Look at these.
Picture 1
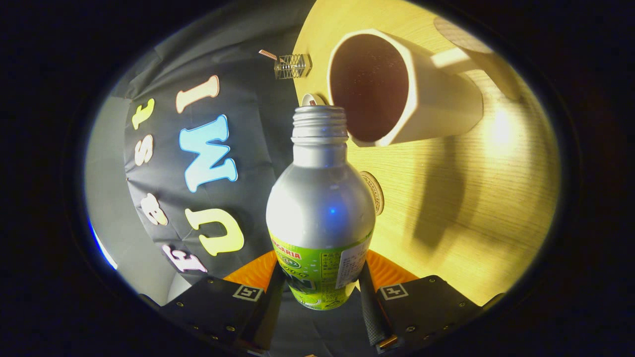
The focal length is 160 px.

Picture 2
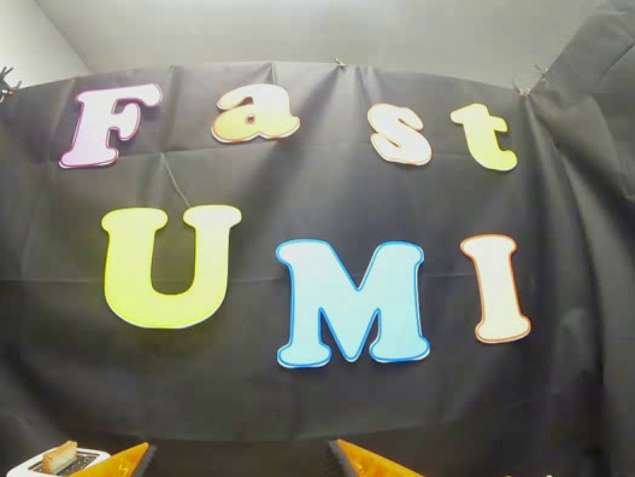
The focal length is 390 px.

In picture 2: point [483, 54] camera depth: 2143 mm
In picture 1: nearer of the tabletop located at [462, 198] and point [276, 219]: point [276, 219]
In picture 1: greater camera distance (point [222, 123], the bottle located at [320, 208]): point [222, 123]
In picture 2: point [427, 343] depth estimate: 850 mm
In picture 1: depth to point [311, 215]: 73 mm
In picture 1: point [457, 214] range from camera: 154 mm
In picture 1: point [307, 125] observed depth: 74 mm
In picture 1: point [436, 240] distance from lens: 196 mm
